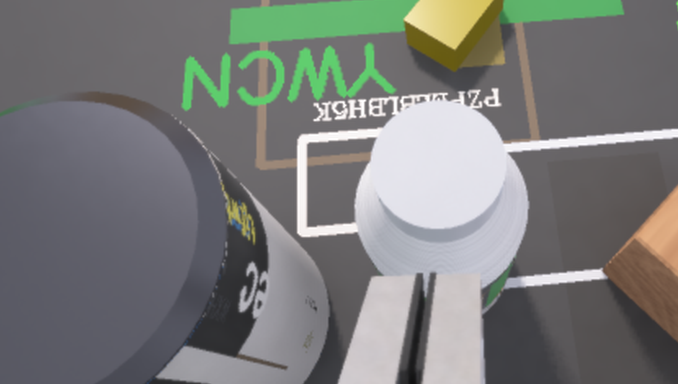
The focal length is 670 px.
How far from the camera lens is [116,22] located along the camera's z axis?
302 mm

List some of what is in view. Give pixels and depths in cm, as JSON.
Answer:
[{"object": "block", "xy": [454, 13], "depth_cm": 25.7}, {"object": "bottle", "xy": [441, 198], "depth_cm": 14.5}, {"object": "can", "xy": [87, 281], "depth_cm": 13.6}]

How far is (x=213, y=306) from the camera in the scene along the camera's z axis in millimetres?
138

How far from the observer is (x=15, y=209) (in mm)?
143

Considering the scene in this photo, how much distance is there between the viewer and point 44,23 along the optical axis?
1.007ft

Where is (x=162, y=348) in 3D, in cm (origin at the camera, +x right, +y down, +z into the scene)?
(-3.0, 2.7, 13.2)

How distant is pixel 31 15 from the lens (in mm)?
309

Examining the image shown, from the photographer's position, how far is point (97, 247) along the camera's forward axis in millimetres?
138

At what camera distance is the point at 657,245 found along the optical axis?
7.29 inches

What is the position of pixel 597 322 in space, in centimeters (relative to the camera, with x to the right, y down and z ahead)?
(9.1, 4.7, 23.2)

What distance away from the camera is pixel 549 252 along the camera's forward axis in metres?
0.242
